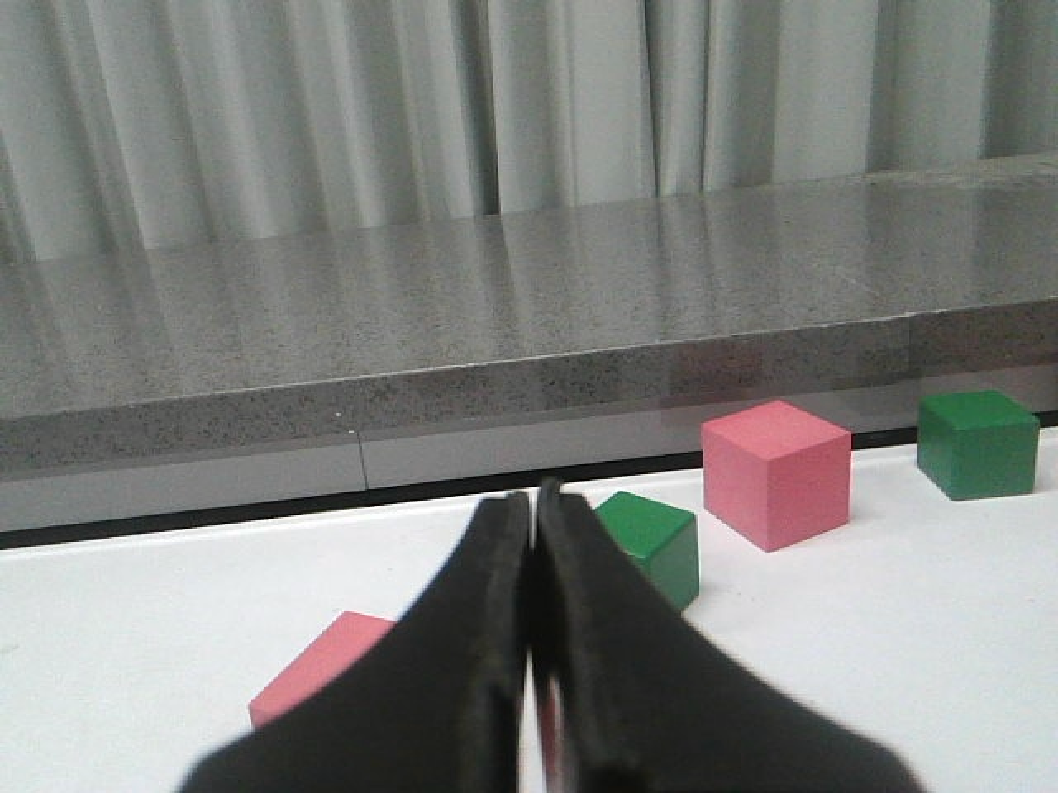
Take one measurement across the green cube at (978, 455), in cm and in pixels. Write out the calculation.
Real size ≈ 6.8 cm
Endpoints: (978, 392), (978, 498)
Size in the image = 498 - 392 = 106 px
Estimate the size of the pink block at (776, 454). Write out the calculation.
Real size ≈ 9.3 cm
Endpoints: (776, 402), (776, 549)
Size in the image = 549 - 402 = 147 px
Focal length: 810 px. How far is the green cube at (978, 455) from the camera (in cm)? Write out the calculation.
Depth = focal length * real size / size in the image = 810 * 6.8 / 106 = 52.0 cm
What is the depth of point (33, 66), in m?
1.059
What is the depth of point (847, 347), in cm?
53.6
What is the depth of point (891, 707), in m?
0.349
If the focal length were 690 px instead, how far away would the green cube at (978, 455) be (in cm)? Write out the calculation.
Depth = focal length * real size / size in the image = 690 * 6.8 / 106 = 44.3 cm
